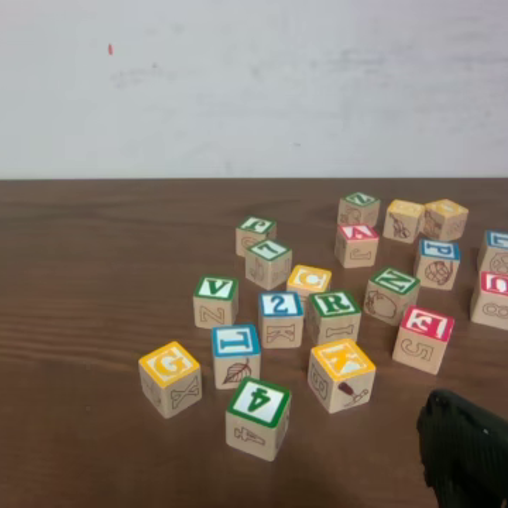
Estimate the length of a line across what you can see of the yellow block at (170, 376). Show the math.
Physical size ≈ 4.1 cm
Opposite edges: (156, 350), (187, 407)
Size in the image = √((187 - 156)² + (407 - 350)²) = 65 px
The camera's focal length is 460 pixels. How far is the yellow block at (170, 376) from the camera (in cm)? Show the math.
Depth = focal length × physical size / size in the image = 460 × 4.1 / 65 = 29.0 cm
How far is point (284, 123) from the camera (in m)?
0.572
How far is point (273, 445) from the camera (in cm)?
25.3
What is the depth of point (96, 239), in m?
0.497
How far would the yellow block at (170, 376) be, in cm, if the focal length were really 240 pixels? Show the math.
Depth = focal length × physical size / size in the image = 240 × 4.1 / 65 = 15.1 cm
